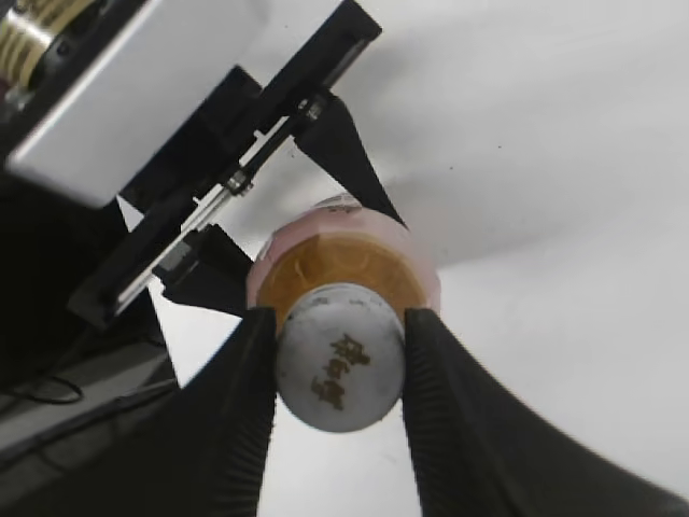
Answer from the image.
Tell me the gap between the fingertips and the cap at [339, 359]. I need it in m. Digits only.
0.022
